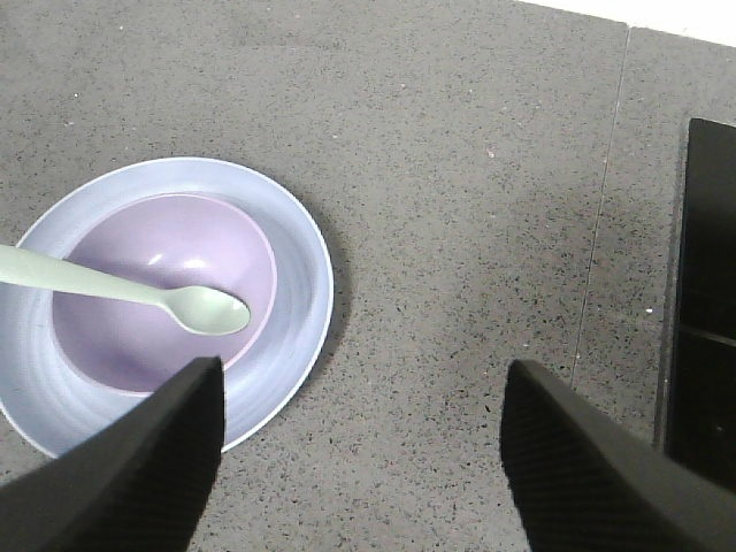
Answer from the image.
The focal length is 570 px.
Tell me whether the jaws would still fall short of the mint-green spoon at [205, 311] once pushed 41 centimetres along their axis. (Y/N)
N.
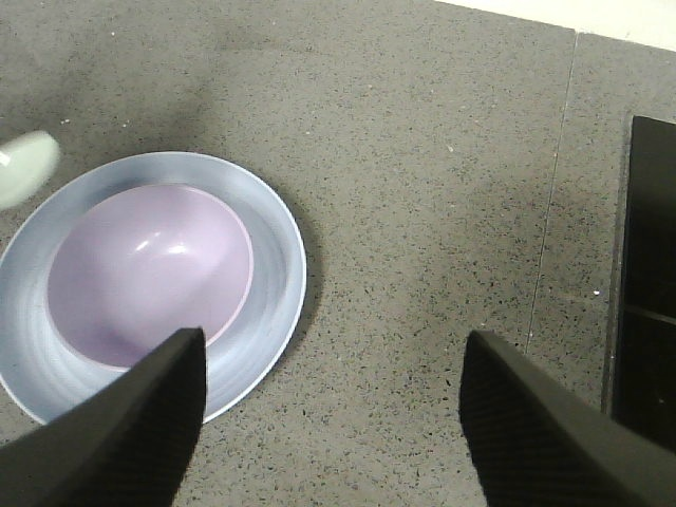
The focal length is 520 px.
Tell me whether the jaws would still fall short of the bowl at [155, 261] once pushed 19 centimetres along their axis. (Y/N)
Y.
